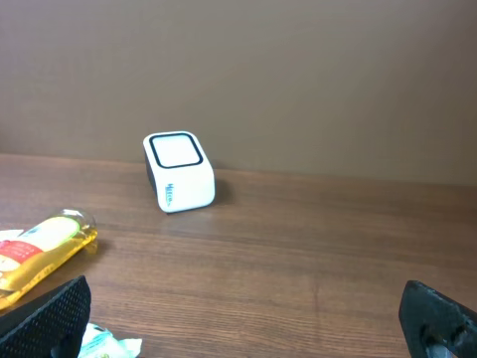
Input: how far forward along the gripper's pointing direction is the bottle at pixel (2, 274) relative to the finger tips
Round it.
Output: 16 centimeters
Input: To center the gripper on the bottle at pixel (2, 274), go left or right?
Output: left
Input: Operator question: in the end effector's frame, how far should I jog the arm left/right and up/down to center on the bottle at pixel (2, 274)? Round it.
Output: left 23 centimeters, down 13 centimeters
